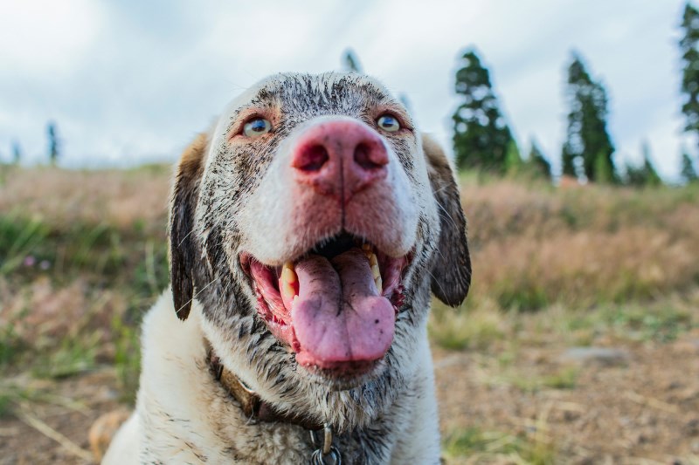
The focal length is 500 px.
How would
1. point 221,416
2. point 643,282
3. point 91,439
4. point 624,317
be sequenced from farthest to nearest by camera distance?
point 643,282, point 624,317, point 91,439, point 221,416

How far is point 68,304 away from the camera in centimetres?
484

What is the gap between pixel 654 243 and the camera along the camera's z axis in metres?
9.06

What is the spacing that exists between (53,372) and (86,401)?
550 mm

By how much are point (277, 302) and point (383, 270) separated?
1.19 ft

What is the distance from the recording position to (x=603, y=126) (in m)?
30.6

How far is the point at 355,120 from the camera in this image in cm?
133

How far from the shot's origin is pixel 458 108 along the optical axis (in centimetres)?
2227

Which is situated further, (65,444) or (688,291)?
(688,291)

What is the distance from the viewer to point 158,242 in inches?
259

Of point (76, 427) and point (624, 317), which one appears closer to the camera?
point (76, 427)

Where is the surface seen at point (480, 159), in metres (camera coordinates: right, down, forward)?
(5.53, -3.11, 21.09)

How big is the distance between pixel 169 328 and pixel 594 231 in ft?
32.4

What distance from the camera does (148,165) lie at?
12523 millimetres

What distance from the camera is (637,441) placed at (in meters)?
3.14

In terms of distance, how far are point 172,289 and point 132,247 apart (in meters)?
5.00

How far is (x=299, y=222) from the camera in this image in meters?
1.38

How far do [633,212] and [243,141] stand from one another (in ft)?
42.8

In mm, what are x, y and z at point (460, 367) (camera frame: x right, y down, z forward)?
(1032, 1264, 4648)

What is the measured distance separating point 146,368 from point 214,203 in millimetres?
739

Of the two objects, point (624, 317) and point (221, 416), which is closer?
point (221, 416)

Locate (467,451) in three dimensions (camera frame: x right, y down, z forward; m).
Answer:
(0.72, 1.34, 3.04)

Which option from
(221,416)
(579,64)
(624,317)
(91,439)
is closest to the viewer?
(221,416)
